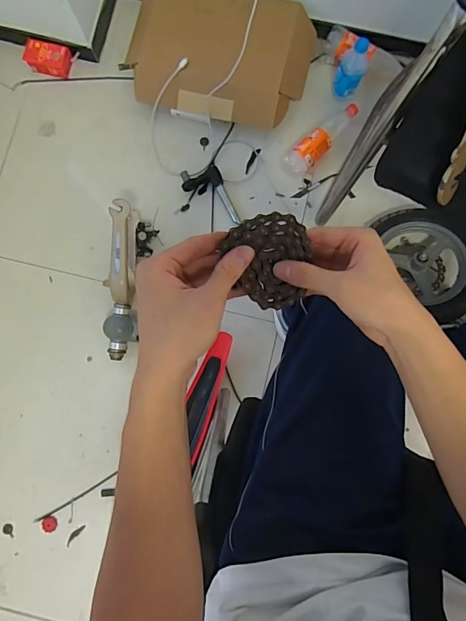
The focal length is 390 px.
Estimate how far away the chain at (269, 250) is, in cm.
33.6
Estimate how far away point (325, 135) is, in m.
0.964
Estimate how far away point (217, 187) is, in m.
0.983
